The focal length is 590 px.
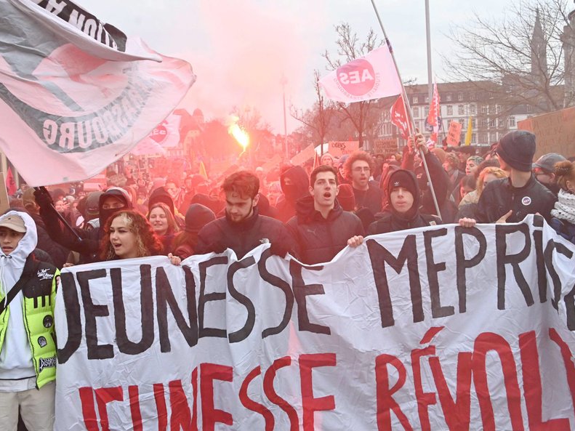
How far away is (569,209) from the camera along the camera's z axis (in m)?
3.72

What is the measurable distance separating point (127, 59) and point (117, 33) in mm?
228

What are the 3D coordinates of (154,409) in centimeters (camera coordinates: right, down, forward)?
(-79, 116, 353)

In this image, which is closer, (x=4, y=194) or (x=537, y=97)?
(x=4, y=194)

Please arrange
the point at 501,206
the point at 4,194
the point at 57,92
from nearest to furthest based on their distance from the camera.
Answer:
the point at 57,92 < the point at 501,206 < the point at 4,194

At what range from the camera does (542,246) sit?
12.2 feet

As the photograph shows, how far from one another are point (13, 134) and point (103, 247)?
3.47 ft

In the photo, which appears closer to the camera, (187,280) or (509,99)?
(187,280)

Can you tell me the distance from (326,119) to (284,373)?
2181 centimetres

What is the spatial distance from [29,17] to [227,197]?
149 cm

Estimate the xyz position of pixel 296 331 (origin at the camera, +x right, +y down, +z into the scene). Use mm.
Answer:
(59, 727, 3683)

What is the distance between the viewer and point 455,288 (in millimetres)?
3755

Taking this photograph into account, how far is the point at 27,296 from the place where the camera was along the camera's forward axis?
11.0ft

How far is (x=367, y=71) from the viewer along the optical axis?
6427 millimetres

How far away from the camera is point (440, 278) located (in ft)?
12.4

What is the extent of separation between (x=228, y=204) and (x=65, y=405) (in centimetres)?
151

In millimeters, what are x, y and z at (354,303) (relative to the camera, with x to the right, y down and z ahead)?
(427, 561, 3753)

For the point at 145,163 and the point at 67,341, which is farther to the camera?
the point at 145,163

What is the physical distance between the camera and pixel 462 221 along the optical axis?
12.6 feet

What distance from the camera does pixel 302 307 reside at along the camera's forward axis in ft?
12.2

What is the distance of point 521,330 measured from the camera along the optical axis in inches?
144

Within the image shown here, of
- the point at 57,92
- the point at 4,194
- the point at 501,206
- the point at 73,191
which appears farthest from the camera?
the point at 73,191

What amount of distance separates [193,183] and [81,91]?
23.0ft
